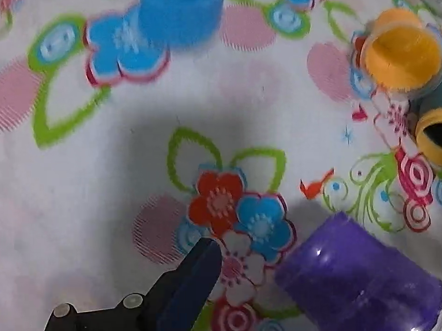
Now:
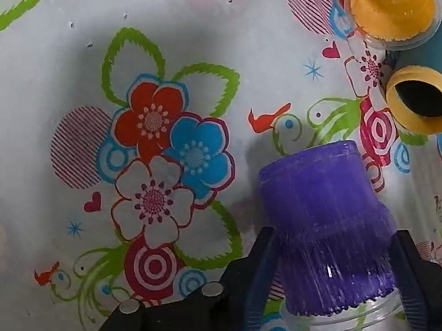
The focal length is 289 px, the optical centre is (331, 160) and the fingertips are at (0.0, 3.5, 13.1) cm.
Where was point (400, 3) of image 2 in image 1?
[411, 51]
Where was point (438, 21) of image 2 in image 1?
out of view
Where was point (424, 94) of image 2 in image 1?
out of view
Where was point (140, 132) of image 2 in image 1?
[210, 213]
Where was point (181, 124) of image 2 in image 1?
[244, 202]
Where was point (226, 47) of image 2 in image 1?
[268, 130]
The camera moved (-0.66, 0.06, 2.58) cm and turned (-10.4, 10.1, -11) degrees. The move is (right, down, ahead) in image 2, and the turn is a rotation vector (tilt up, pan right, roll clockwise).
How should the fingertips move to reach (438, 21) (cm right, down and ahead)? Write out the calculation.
Same point in image 1: out of view, so can't triangulate
Depth by eye: about 19.9 cm
Right of the camera: about 8.5 cm
Down from the camera: about -11.0 cm
From the fingertips = (right, down, depth) - fingertips = (8.5, -11.0, 19.9) - (0.0, 3.5, 13.1) = (8.5, -14.5, 6.8) cm
Between the fingers? no
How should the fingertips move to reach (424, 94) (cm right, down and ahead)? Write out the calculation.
Same point in image 1: out of view, so can't triangulate
Depth by eye: about 25.7 cm
Right of the camera: about 8.8 cm
Down from the camera: about -6.2 cm
From the fingertips = (right, down, depth) - fingertips = (8.8, -6.2, 25.7) - (0.0, 3.5, 13.1) = (8.8, -9.7, 12.6) cm
Between the fingers? no
